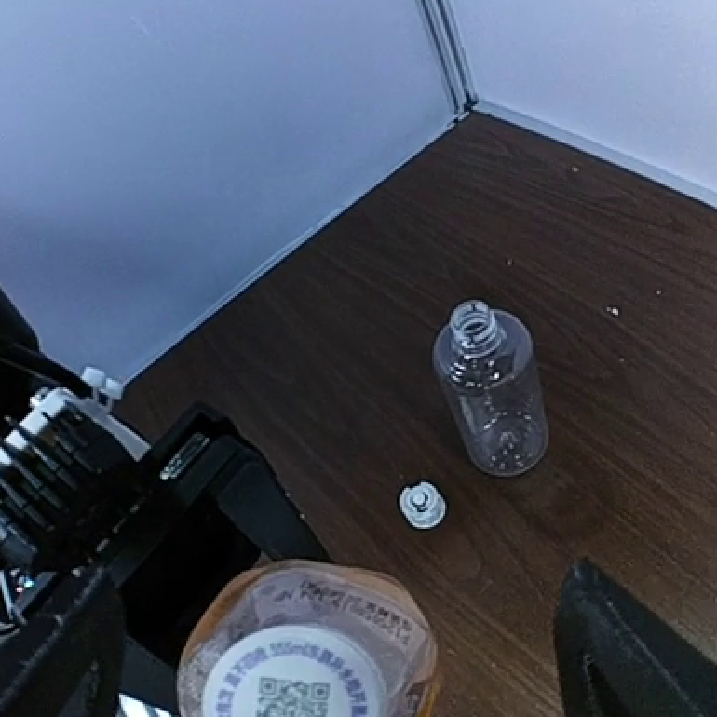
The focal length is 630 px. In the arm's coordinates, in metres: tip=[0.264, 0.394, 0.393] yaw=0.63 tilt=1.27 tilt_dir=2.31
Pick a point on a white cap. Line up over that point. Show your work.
White cap: at (297, 671)
Going straight down, the gripper lands at: (394, 649)
Error right in the image: about -0.008 m
Error up in the image: about -0.009 m
Image right, in the arm's axes = (cos(yaw), sin(yaw)) = (cos(0.63), sin(0.63)) = (0.808, 0.589)
Image up, in the arm's axes = (-sin(yaw), cos(yaw)) = (-0.589, 0.808)
Move = error right * image right + error up * image up = -0.008 * (0.808, 0.589) + (-0.009) * (-0.589, 0.808) = (-0.001, -0.012) m
Target = tip + move = (0.264, 0.394) + (-0.001, -0.012) = (0.263, 0.382) m
Length of the move = sqrt((-0.001)^2 + (-0.012)^2) = 0.012 m
Already lined up (within 0.02 m)? 0.012 < 0.02, so yes
